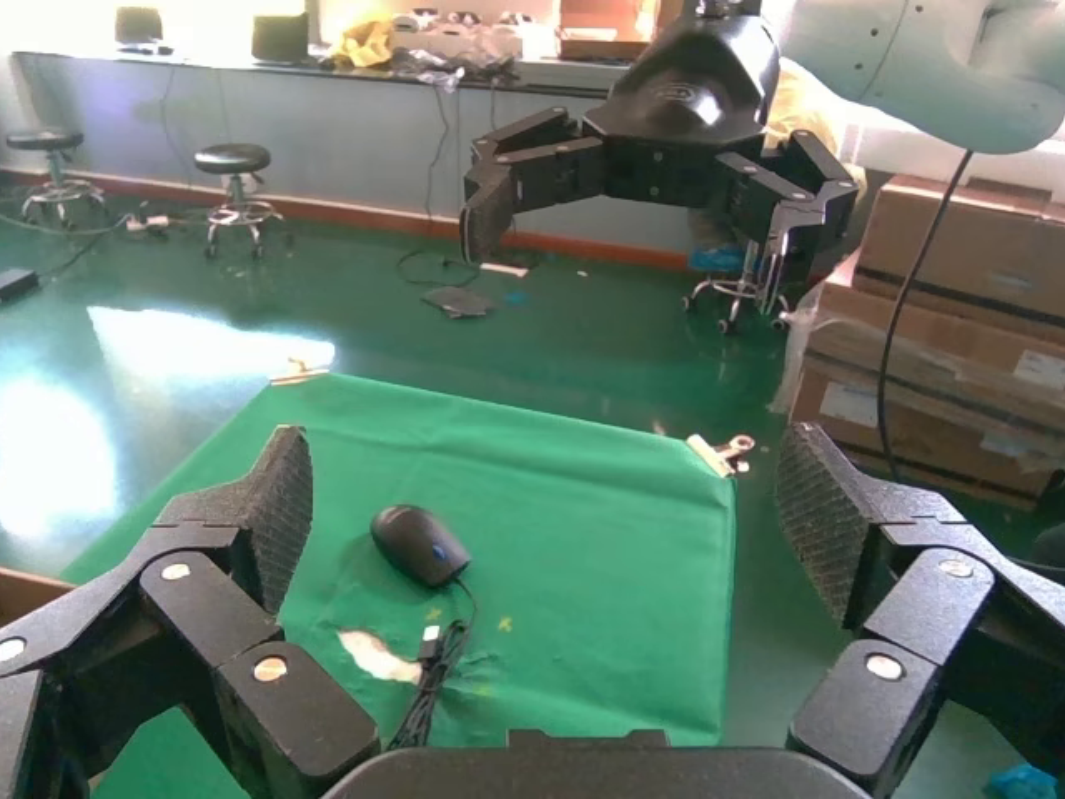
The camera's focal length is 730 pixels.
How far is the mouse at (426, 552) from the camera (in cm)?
70.8
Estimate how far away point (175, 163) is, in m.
4.24
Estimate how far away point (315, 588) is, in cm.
65.1
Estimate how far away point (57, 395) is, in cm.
259.8
